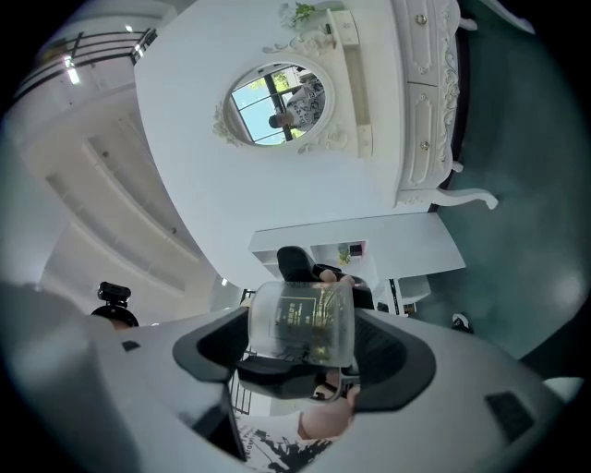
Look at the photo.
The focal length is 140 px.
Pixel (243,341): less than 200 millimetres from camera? yes
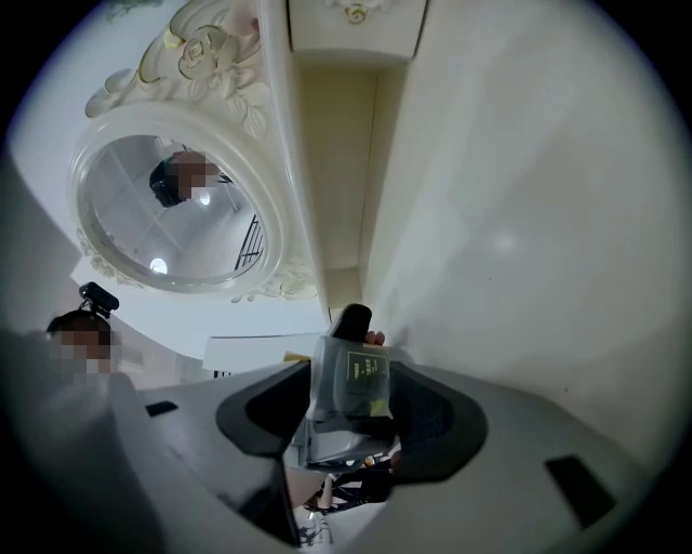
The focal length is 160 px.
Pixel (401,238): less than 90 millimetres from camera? no
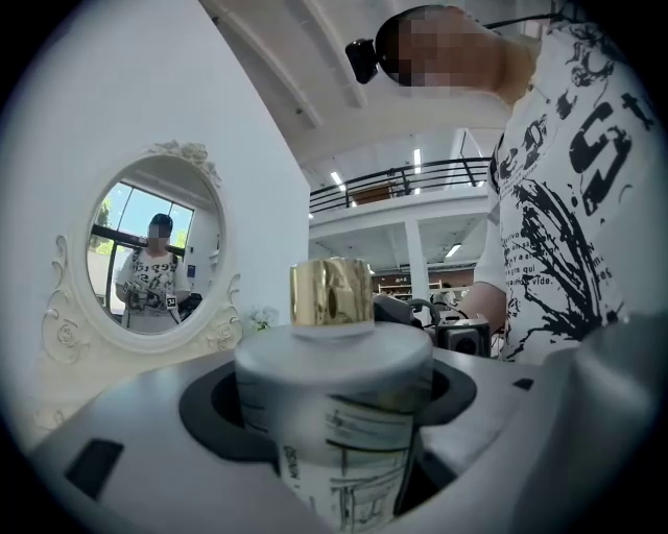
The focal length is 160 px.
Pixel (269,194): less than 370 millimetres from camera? no
